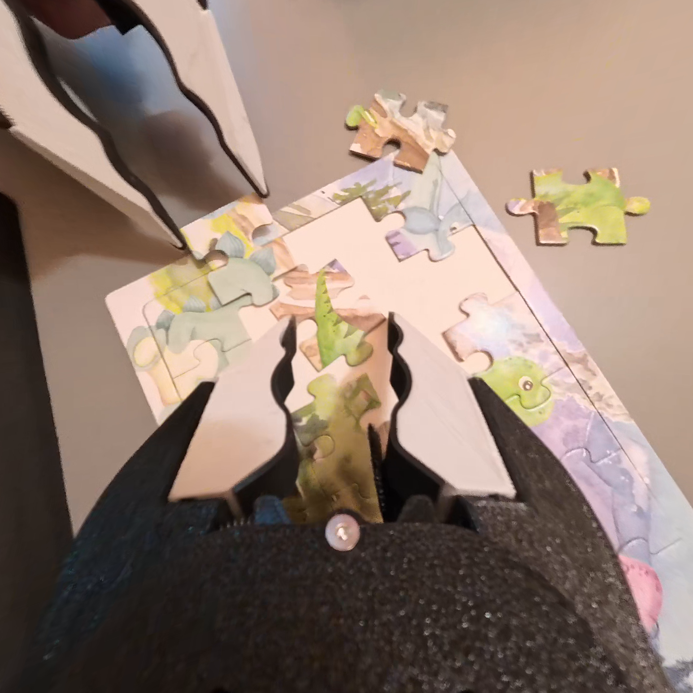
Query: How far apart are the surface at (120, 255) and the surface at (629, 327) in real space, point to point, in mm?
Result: ~282 mm
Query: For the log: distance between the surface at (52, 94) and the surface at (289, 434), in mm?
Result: ~145 mm
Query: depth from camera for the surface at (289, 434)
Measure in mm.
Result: ~75 mm
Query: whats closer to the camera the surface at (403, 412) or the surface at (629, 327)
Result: the surface at (403, 412)
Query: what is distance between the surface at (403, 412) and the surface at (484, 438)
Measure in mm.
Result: ~21 mm
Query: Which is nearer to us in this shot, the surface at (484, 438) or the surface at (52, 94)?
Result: the surface at (484, 438)
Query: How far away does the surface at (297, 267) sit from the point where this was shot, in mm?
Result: ~163 mm
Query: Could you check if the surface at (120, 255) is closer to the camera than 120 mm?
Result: nope
